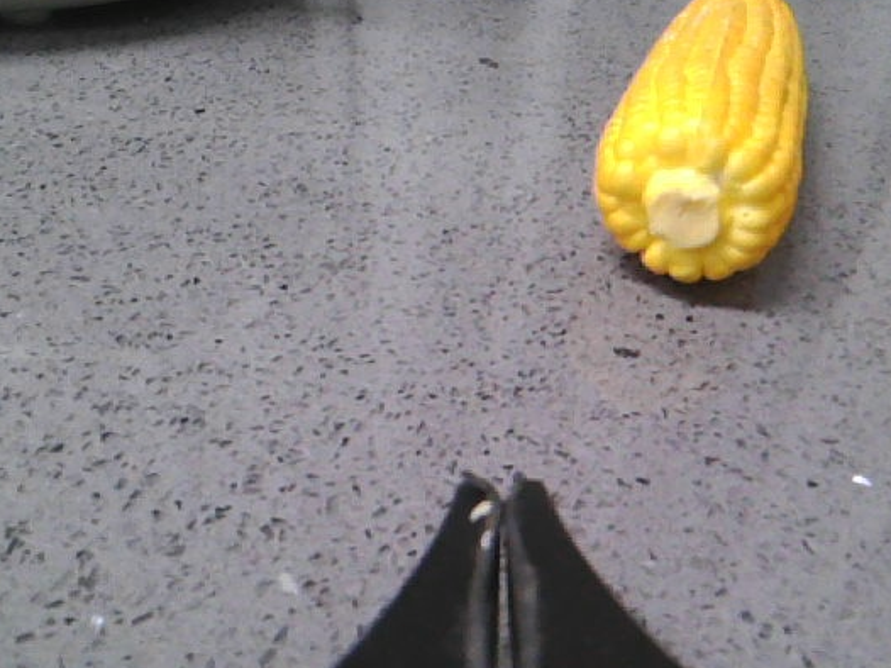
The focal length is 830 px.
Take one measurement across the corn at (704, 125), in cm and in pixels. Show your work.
True size ≈ 5.4 cm
Edges: (630, 82), (800, 181)
Size in pixels = √((800 − 630)² + (181 − 82)²) = 197 px
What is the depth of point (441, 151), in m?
0.264
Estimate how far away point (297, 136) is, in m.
0.262
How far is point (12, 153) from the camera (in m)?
0.239
